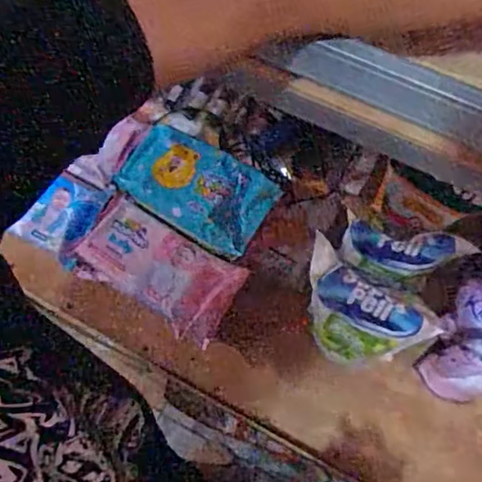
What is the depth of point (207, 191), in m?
0.698
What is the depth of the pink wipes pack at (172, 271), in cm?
71.8
